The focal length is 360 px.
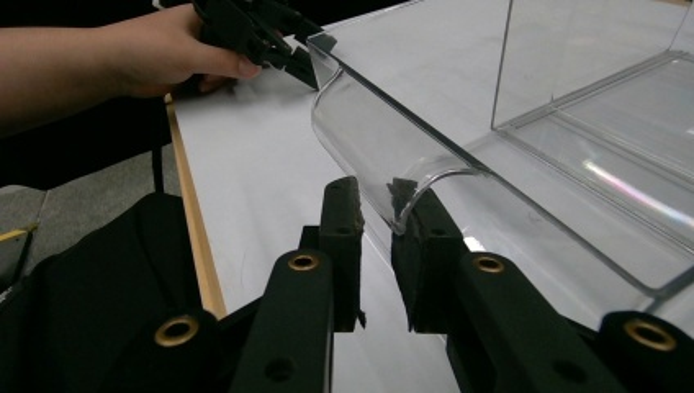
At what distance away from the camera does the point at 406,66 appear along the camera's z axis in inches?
13.82

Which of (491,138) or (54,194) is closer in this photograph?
(491,138)

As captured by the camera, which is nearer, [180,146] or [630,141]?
[630,141]

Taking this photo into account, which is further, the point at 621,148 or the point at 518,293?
the point at 621,148

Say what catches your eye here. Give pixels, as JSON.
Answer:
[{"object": "drawer", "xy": [385, 164]}]

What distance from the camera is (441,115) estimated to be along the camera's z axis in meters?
0.278

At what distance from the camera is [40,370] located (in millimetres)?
211

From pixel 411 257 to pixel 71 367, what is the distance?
237 mm

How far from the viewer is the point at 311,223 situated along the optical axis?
21.5 cm

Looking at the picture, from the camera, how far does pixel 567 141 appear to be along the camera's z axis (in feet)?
0.794

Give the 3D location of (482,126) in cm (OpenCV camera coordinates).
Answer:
(10.0, -5.1, 26.1)

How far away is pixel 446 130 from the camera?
263 millimetres

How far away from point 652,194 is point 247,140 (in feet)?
0.897

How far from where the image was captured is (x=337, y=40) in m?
0.424

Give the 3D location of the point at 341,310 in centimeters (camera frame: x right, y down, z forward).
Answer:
(-0.1, 2.6, 8.1)

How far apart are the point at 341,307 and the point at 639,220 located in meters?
0.190

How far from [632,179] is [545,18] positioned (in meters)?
0.108

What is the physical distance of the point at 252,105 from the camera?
1.086ft
